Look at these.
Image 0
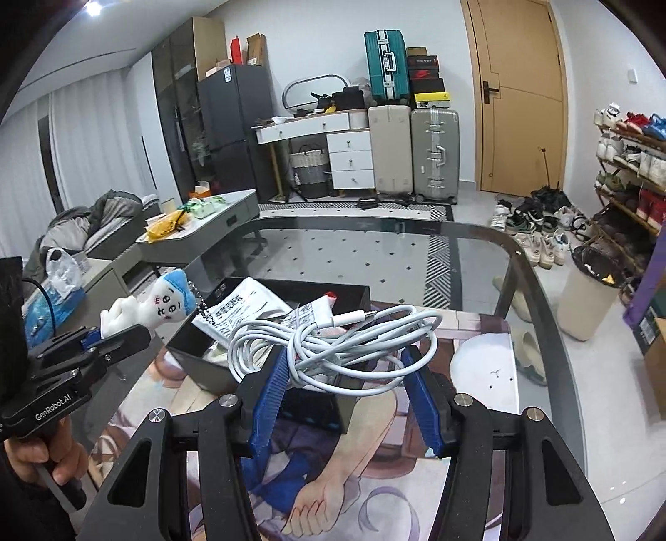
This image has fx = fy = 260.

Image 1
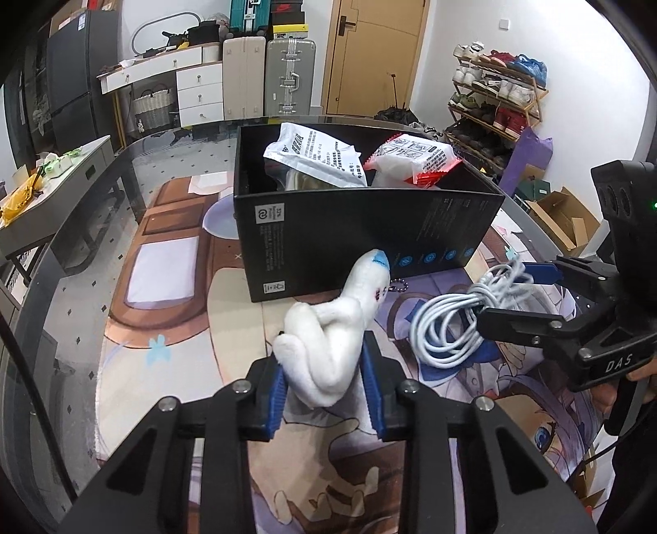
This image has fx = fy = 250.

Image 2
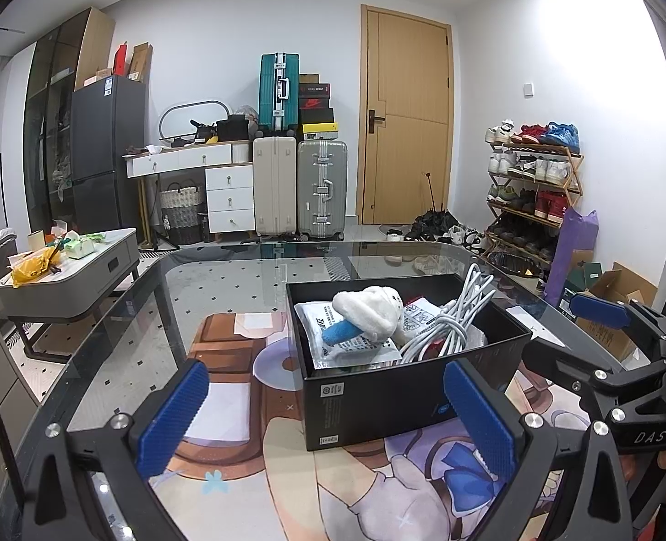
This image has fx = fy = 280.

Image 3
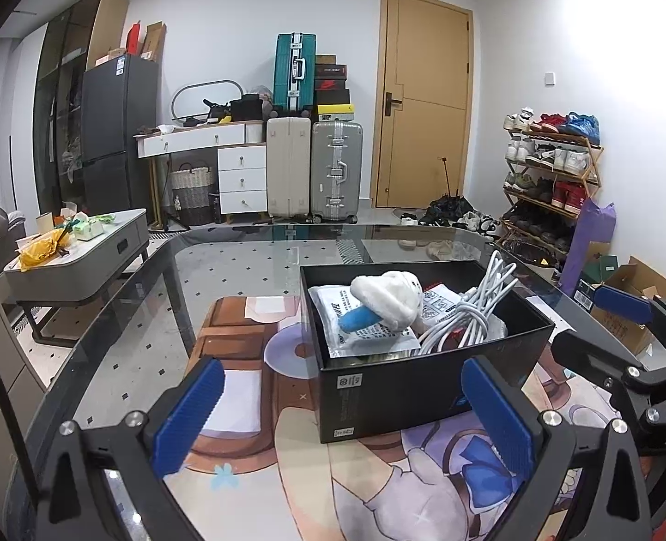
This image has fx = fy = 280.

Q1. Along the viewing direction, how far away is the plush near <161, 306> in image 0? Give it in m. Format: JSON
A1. {"estimate_m": 0.15}

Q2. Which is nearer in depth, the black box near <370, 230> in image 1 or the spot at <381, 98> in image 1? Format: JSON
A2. {"estimate": "black box near <370, 230> in image 1"}

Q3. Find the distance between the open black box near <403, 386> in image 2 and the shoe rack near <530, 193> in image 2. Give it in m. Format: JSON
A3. {"estimate_m": 1.82}

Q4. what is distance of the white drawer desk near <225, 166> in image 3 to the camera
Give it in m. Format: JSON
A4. {"estimate_m": 1.77}

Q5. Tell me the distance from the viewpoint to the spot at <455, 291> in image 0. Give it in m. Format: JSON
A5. {"estimate_m": 0.36}

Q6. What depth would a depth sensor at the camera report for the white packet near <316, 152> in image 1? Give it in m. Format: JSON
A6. {"estimate_m": 0.16}

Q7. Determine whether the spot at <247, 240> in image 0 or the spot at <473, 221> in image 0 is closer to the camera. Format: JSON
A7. {"estimate": "spot at <247, 240> in image 0"}

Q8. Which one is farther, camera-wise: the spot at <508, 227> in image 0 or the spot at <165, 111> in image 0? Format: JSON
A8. {"estimate": "spot at <165, 111> in image 0"}

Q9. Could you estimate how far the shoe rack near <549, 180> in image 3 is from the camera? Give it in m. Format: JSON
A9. {"estimate_m": 1.32}

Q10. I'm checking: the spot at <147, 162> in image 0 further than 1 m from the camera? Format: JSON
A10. {"estimate": true}

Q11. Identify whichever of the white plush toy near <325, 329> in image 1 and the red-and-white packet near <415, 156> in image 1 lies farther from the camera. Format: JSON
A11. {"estimate": "red-and-white packet"}

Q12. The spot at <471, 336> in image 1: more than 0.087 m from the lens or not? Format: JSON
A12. {"estimate": true}

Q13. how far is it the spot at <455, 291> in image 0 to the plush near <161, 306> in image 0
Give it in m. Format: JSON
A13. {"estimate_m": 0.36}

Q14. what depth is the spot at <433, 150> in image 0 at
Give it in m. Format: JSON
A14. {"estimate_m": 1.52}

